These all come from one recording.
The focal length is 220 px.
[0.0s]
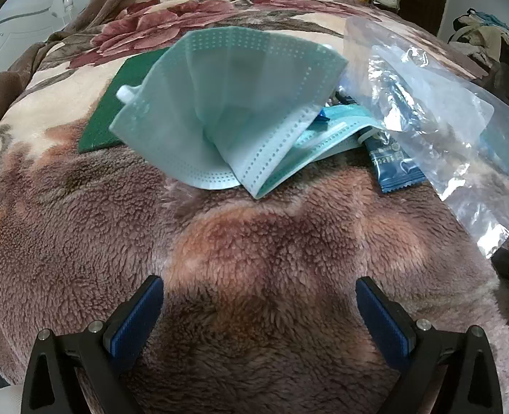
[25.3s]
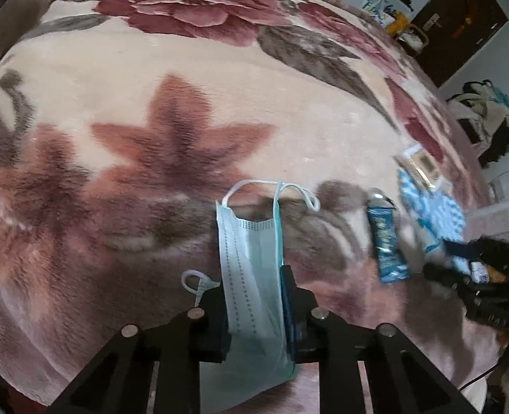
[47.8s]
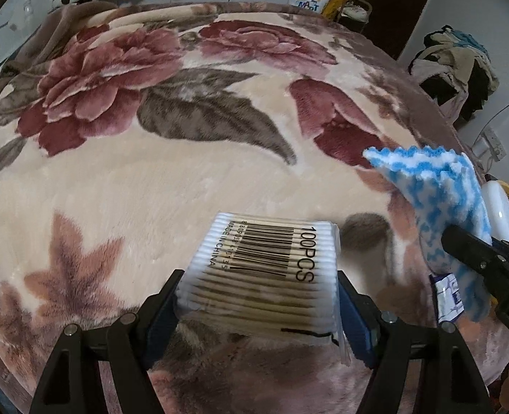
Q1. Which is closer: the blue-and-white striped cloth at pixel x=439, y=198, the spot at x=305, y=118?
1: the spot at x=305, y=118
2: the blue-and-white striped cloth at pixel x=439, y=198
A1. 2

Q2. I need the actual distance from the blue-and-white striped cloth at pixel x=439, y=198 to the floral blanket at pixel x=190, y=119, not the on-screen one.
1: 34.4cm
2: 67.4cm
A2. 1

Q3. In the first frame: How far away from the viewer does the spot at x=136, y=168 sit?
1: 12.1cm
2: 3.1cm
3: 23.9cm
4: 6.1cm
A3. 1

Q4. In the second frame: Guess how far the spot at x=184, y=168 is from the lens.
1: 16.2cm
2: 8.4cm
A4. 1

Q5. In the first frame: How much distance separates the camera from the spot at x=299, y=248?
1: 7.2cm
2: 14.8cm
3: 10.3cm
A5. 3

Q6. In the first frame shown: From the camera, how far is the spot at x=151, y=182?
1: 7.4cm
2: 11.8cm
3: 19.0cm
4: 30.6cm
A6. 2

